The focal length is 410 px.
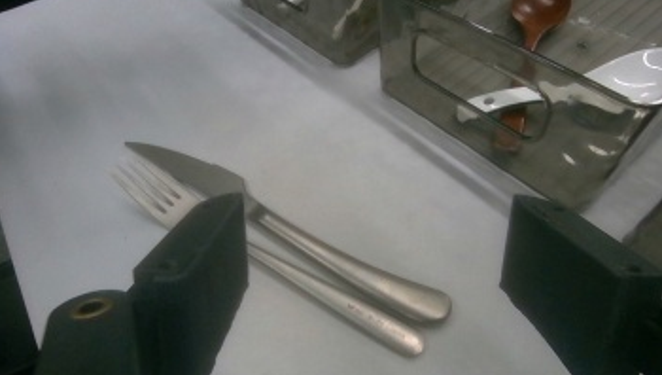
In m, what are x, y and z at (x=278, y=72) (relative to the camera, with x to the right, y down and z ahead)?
(-0.039, -0.086, 0.310)

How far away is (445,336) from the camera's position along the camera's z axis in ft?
0.60

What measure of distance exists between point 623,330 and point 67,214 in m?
0.28

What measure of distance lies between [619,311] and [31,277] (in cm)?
26.6

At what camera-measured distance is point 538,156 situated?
8.01 inches

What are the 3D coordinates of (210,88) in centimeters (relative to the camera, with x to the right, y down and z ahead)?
(-8.9, -7.4, 30.7)

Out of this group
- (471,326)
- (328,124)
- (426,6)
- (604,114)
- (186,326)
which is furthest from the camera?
(328,124)

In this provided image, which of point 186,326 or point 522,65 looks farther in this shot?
point 522,65

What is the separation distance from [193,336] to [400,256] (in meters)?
0.15

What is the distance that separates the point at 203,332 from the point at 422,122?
21.8 centimetres

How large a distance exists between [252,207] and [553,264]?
0.18 metres

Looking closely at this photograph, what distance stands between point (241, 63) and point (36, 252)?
18.7cm

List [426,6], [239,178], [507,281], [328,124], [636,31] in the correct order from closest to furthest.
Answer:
[507,281] → [426,6] → [239,178] → [328,124] → [636,31]

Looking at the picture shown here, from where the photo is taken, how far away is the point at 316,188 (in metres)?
0.24

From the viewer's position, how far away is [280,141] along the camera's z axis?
0.27m

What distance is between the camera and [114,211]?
24.7cm

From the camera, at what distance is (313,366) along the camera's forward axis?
0.18 m

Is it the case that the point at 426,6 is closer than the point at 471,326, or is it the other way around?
the point at 471,326

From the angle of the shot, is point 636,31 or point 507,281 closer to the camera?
point 507,281

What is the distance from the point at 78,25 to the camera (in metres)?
0.38

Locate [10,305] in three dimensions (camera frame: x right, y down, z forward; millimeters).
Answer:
(-208, 77, 268)

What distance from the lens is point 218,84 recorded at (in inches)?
12.18

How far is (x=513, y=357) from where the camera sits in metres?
0.17
